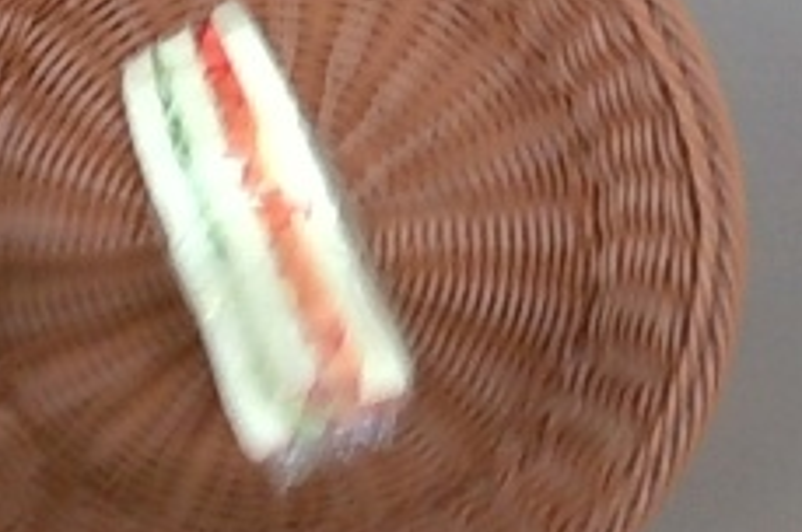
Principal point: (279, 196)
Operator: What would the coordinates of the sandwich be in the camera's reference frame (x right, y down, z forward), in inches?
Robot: (-0.2, 0.4, 15.4)
